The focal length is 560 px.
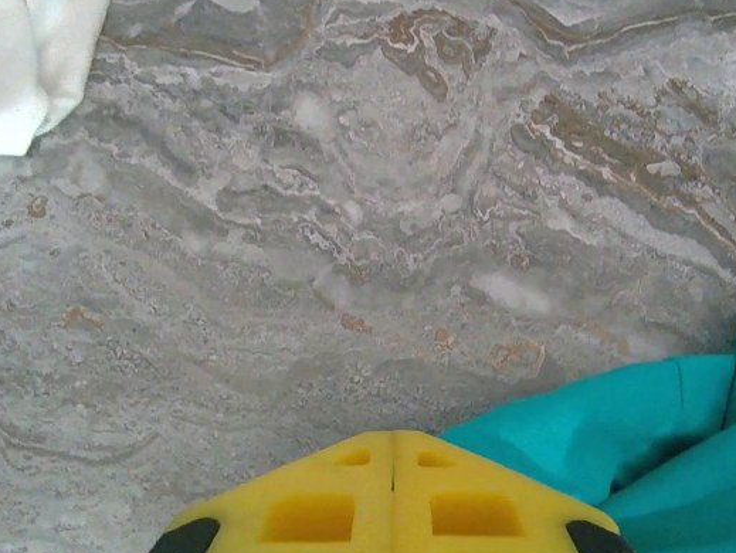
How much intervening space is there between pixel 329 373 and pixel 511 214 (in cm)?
9.9

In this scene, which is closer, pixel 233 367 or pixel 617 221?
pixel 233 367

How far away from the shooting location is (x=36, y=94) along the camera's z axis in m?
0.205

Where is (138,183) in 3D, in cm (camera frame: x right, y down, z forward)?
(-8.9, -3.6, 21.6)

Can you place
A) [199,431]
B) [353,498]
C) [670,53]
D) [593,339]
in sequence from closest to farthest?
[353,498] < [199,431] < [593,339] < [670,53]

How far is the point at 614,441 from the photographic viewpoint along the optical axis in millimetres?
192

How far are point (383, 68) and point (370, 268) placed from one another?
0.304 feet

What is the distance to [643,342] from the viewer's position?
0.219 m

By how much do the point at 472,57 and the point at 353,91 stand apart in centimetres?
5.9

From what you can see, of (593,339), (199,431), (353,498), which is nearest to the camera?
(353,498)

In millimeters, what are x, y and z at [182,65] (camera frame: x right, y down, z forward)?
(-78, -89, 233)

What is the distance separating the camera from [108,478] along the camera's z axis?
0.187 meters

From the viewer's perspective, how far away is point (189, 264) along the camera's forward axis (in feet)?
0.688

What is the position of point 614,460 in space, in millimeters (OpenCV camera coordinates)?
(86, 64, 192)

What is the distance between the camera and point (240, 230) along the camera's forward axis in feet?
0.707

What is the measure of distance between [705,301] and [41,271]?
0.855ft

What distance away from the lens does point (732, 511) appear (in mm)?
172

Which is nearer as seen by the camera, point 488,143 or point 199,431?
point 199,431

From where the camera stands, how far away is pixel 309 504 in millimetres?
73

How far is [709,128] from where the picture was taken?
0.252 meters

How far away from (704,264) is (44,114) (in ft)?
0.888

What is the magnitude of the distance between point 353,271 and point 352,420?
0.181ft

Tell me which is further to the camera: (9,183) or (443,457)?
(9,183)
